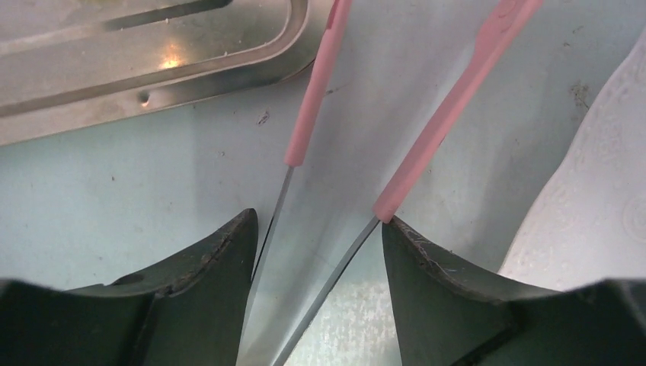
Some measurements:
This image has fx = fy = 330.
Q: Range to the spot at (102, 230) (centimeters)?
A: 15.0 cm
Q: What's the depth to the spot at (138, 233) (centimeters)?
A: 15.1 cm
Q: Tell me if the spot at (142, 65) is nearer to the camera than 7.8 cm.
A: no
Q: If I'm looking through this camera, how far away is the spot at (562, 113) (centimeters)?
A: 15.9 cm
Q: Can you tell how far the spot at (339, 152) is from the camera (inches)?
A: 6.1 in
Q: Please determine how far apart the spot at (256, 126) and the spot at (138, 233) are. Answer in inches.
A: 2.9 in
